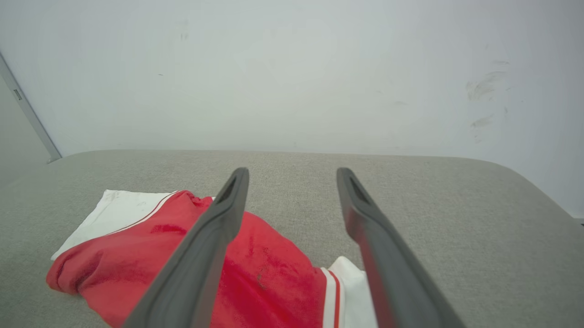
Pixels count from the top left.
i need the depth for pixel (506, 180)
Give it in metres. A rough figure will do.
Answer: 0.38
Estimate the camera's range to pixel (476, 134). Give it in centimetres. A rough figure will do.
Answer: 57
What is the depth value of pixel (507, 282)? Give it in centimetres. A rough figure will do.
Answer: 22
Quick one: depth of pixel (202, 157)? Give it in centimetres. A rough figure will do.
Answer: 50
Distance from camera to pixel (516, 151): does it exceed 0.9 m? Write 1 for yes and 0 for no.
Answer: 0
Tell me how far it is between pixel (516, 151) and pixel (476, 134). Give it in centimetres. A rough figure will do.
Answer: 13
